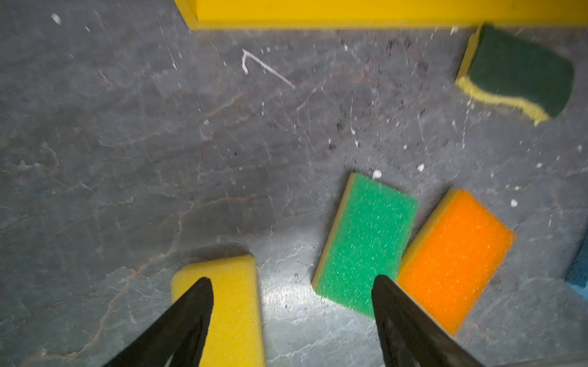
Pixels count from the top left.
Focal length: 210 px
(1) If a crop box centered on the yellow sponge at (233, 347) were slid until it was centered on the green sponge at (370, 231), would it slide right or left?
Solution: Right
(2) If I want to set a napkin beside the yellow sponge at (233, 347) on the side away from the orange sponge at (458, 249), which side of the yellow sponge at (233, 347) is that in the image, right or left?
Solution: Left
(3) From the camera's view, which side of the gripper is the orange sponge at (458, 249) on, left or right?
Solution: Right
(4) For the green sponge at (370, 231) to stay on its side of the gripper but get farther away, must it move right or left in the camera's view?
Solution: Right
